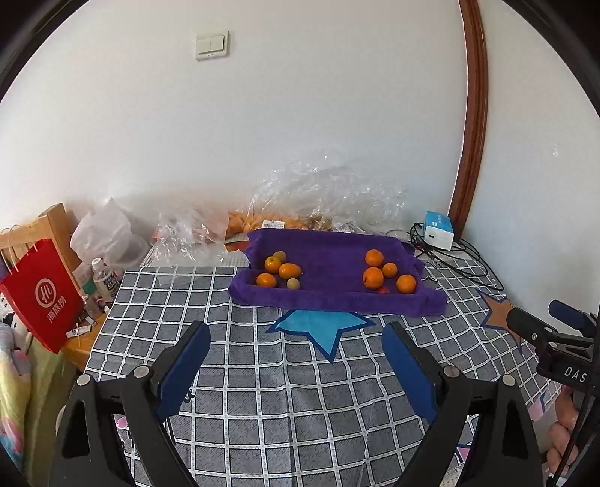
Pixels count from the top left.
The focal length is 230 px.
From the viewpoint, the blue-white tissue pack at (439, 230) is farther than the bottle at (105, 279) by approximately 0.13m.
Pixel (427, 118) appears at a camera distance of 0.52m.
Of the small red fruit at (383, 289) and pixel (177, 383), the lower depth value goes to pixel (177, 383).
